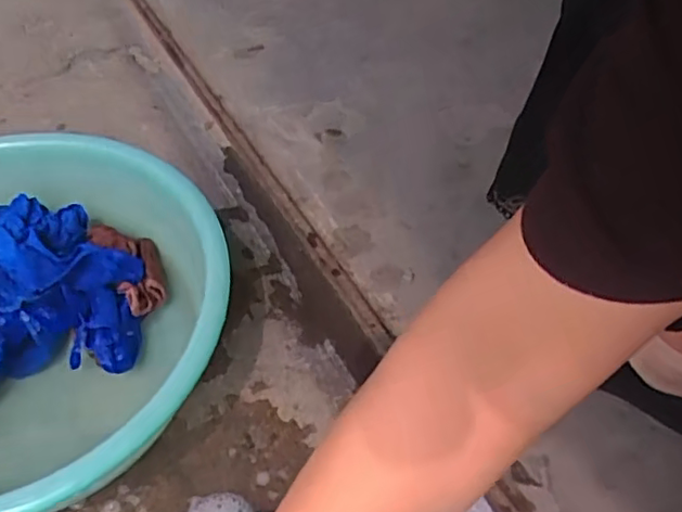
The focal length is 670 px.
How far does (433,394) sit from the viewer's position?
0.313m

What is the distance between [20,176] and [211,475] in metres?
0.315

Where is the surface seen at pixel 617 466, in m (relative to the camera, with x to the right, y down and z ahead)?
(0.228, 0.175, 0.569)

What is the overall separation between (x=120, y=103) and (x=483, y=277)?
0.637 metres

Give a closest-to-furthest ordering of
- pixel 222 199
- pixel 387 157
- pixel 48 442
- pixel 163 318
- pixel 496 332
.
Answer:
pixel 496 332 → pixel 48 442 → pixel 163 318 → pixel 222 199 → pixel 387 157

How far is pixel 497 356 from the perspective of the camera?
31.0cm

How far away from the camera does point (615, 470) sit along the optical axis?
0.568 m

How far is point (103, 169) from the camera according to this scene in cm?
59.0

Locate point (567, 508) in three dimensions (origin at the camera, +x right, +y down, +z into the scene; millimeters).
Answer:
(180, 201, 546)

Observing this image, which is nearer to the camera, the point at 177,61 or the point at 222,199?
the point at 222,199

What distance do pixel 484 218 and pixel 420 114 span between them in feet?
0.633

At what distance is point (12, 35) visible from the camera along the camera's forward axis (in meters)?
0.909

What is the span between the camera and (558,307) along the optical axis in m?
0.305

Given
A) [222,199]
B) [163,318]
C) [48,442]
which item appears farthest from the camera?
[222,199]

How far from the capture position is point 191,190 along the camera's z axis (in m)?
0.572

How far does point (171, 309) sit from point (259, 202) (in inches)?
7.52

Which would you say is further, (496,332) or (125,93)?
(125,93)

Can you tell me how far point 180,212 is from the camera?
576 millimetres

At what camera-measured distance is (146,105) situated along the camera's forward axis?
0.827 metres

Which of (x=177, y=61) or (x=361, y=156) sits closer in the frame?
(x=361, y=156)

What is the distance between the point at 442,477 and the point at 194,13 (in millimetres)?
835

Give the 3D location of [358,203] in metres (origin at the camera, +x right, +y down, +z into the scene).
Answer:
(0.019, -0.059, 0.757)

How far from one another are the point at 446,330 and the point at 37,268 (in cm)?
37.7
